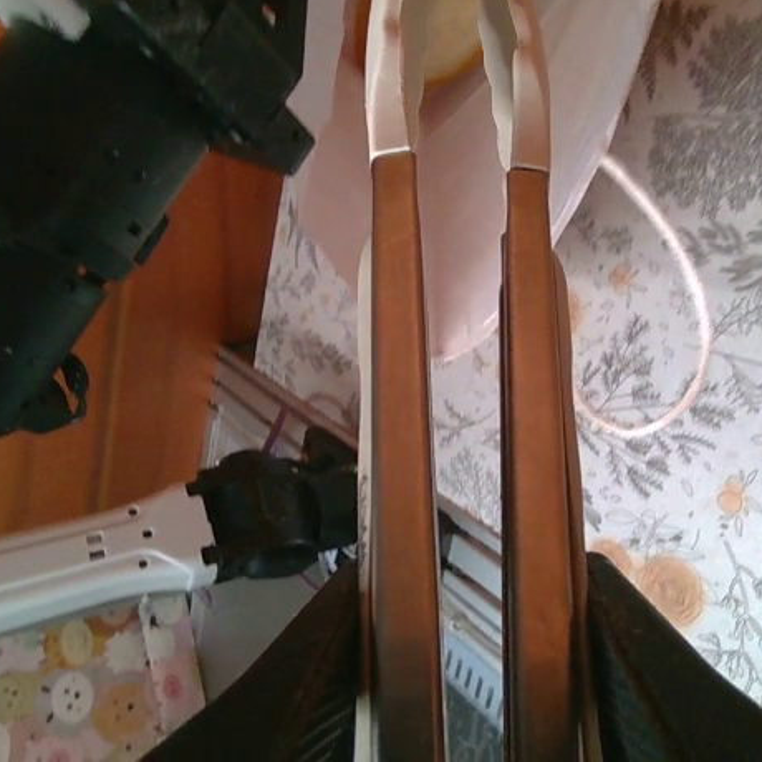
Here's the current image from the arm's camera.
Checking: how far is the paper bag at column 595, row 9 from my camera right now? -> 24.8 cm.
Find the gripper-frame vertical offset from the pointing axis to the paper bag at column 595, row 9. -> 8.5 cm up.
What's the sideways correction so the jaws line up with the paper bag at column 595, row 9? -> 5.0 cm to the right.
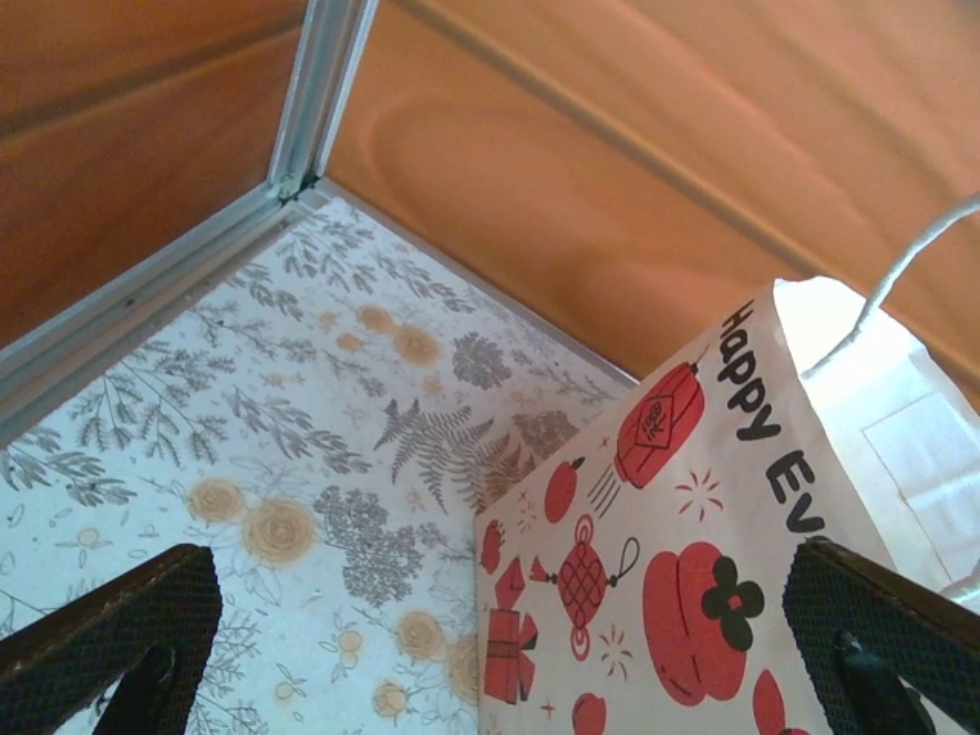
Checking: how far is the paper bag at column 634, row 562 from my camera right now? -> 25.6 cm.
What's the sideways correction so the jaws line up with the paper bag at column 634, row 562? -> 5.9 cm to the right.
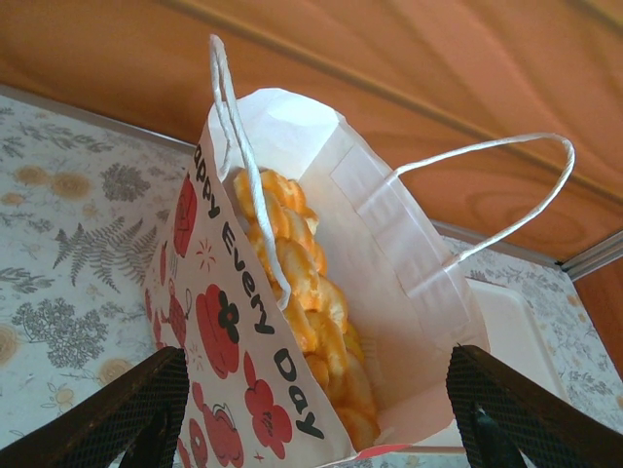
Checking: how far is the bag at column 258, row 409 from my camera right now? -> 20.2 cm.
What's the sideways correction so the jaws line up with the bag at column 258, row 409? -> 3.1 cm to the left.
